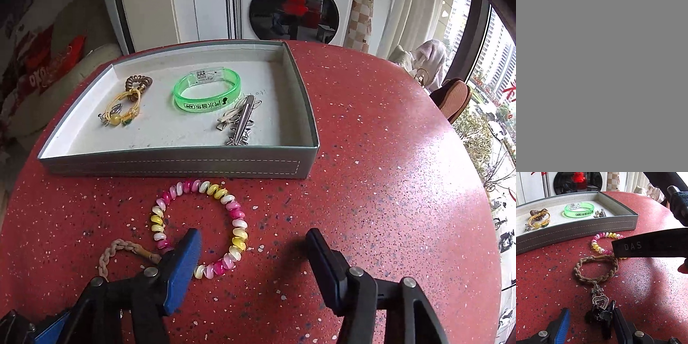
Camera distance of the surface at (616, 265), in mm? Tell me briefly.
In camera coordinates, the surface at (616, 265) has a depth of 166 mm.
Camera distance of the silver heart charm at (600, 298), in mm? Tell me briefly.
In camera coordinates, the silver heart charm at (600, 298) has a depth of 131 mm.
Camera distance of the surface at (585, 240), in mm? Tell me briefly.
In camera coordinates, the surface at (585, 240) has a depth of 214 mm.
